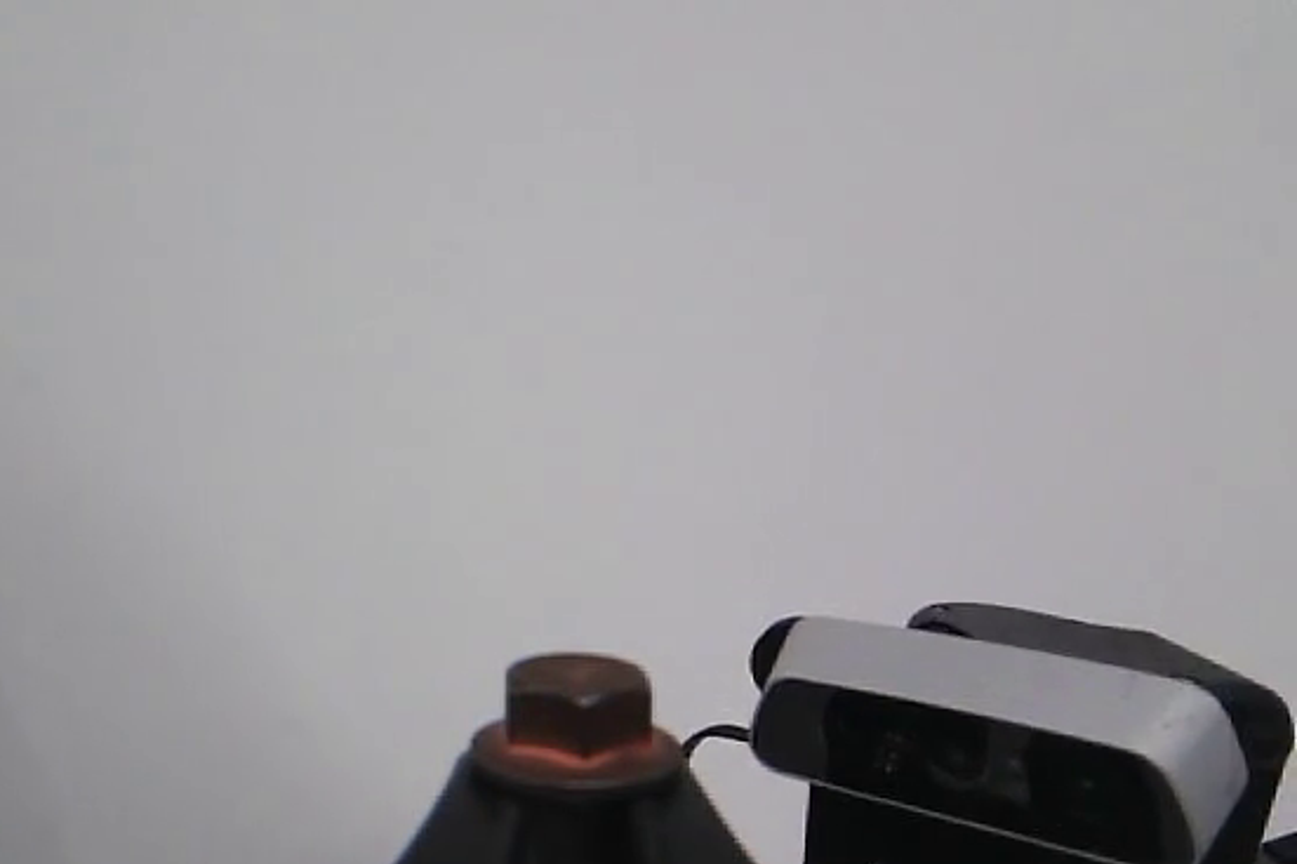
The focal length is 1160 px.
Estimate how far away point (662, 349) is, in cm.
67.1
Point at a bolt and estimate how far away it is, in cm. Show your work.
Pixel: (582, 707)
Edge pixels: (507, 706), (650, 706)
Size in pixels = 650 - 507 = 143 px
Real size ≈ 1.3 cm
Depth = focal length · real size / size in pixels = 1160 · 1.3 / 143 = 10.5 cm
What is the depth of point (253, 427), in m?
0.766
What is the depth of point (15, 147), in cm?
75.5
